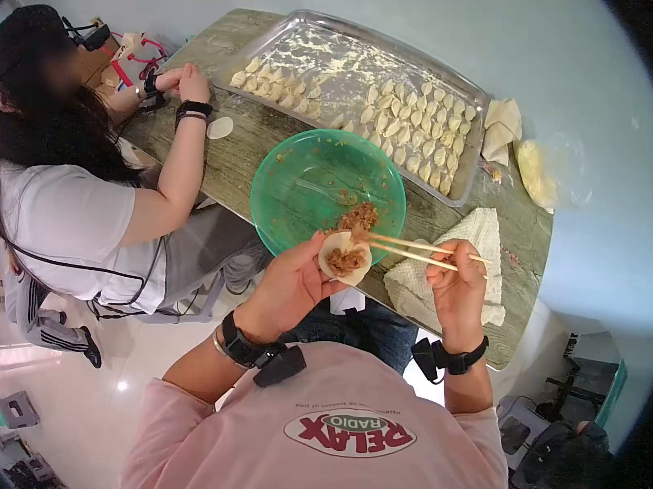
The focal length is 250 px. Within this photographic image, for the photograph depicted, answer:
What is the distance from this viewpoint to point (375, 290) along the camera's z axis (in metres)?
0.426

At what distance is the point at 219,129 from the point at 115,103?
1.176 ft

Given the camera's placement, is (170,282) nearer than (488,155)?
No

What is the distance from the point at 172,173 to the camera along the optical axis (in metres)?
0.374

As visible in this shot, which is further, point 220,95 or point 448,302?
point 220,95

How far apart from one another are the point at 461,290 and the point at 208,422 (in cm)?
32.6

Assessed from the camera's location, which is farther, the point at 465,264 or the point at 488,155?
the point at 488,155

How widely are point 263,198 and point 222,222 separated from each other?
29.3 cm

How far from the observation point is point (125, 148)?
426mm

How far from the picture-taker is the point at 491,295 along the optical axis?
0.439 m

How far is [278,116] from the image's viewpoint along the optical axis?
1.522ft

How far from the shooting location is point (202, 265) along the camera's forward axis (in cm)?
59.6

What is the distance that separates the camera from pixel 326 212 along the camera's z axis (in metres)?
0.445

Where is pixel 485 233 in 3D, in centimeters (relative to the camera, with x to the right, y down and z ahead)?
(33.8, -1.9, 45.4)

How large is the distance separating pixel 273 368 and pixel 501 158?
0.639 metres

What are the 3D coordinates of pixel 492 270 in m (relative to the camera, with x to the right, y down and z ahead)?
(0.352, 0.057, 0.444)

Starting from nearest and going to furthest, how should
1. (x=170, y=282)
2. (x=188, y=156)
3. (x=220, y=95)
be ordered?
(x=188, y=156)
(x=220, y=95)
(x=170, y=282)

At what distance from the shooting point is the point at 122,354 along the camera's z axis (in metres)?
0.962

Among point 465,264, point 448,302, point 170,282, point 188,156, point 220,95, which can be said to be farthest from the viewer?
point 170,282

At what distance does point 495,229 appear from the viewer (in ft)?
1.516

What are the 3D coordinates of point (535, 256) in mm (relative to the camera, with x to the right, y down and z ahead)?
(536, 36, 473)

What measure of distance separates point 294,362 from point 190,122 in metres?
0.437

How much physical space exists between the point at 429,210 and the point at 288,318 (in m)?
0.340
